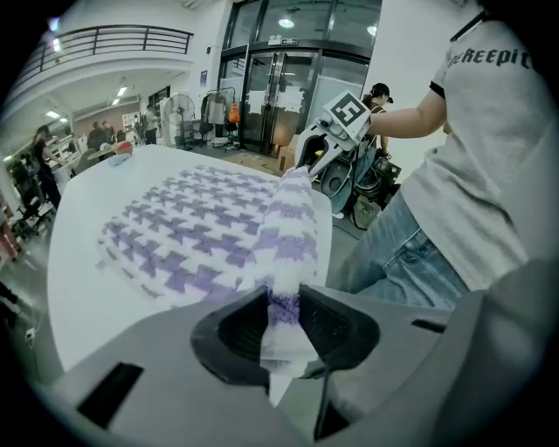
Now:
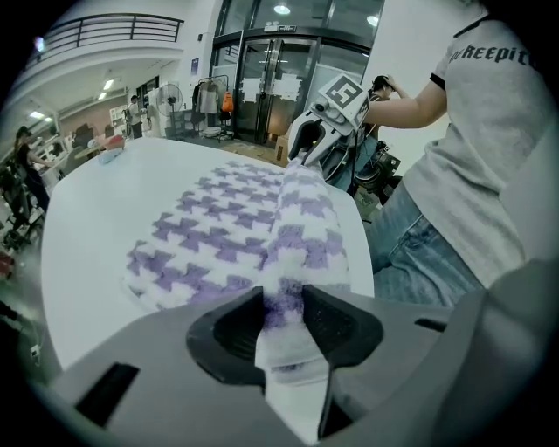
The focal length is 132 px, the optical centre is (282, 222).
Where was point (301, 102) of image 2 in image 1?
[304, 113]
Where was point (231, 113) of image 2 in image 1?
[238, 124]
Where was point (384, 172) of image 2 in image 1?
[385, 180]
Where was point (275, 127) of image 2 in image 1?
[280, 139]
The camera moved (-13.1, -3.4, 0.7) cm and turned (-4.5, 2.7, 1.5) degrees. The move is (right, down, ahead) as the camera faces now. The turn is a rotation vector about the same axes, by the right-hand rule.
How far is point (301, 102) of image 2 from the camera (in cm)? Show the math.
In image 1: (304, 113)
Lens distortion: too large to triangulate
Depth ~ 319.4 cm
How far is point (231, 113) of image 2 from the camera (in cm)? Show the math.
In image 1: (238, 124)
Lens distortion: too large to triangulate
Depth ~ 387.8 cm
